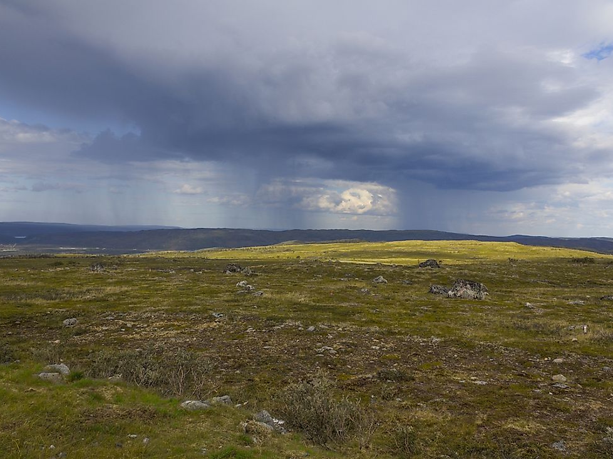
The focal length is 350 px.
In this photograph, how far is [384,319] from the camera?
32.9m

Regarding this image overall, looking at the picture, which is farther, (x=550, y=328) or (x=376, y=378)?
(x=550, y=328)

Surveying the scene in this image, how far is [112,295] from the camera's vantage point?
146ft

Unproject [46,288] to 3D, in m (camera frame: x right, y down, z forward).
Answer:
(-35.39, 8.14, 48.50)

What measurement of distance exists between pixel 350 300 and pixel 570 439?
1218 inches

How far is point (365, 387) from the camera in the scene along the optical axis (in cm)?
1756

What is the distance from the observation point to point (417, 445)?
39.7ft

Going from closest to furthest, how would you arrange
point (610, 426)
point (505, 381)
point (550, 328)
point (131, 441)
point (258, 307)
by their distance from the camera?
point (131, 441) → point (610, 426) → point (505, 381) → point (550, 328) → point (258, 307)

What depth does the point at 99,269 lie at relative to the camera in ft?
249

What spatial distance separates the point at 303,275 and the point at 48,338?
163 ft

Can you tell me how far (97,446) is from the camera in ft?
33.0

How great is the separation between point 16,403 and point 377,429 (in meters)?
12.7

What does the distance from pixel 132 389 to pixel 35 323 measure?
848 inches

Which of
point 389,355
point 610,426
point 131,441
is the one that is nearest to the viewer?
point 131,441

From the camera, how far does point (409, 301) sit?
43.4 meters

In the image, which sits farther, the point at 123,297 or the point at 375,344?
the point at 123,297

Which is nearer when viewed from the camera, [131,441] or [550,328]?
[131,441]

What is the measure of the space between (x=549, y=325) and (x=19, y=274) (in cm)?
8349

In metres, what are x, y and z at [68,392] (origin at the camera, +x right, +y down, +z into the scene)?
(-8.97, 6.18, 13.45)

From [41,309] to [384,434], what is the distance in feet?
119

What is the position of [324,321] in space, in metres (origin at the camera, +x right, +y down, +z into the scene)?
(1.62, 8.22, 31.23)

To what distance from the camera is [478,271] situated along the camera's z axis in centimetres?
7387

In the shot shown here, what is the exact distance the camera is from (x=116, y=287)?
49.7 metres
